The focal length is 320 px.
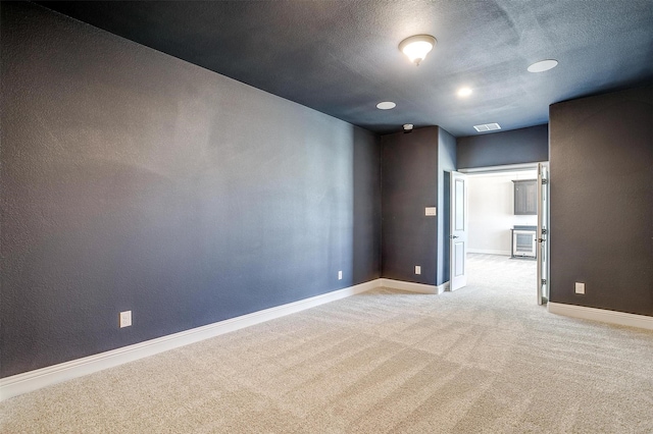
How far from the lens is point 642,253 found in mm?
3609

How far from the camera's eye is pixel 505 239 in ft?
32.8

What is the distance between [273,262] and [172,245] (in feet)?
4.02

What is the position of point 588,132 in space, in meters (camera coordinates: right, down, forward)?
(3.20, -1.03, 3.93)

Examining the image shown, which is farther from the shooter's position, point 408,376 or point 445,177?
point 445,177

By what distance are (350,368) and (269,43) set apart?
9.11 ft

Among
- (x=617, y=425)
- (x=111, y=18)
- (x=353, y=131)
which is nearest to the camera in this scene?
(x=617, y=425)

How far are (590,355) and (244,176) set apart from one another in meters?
3.71

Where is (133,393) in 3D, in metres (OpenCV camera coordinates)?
(-1.33, 1.22, 2.21)

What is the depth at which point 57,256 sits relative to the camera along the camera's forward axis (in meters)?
2.35

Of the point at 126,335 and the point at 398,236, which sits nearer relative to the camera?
the point at 126,335

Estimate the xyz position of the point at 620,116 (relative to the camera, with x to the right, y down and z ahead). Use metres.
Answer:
(3.41, -1.17, 3.73)

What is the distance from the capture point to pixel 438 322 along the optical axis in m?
3.75

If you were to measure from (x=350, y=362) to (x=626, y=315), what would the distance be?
133 inches

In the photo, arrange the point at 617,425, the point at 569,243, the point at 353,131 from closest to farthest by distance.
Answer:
1. the point at 617,425
2. the point at 569,243
3. the point at 353,131

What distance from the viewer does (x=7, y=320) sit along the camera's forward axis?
2148 millimetres

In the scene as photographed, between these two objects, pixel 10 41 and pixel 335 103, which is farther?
pixel 335 103

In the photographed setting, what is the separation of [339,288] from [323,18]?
3.56 meters

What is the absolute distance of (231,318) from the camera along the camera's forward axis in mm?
3420

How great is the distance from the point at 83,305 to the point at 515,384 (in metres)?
3.29

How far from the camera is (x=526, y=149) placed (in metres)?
5.15

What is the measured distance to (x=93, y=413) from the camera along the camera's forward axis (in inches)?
78.6

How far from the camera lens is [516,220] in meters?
9.90
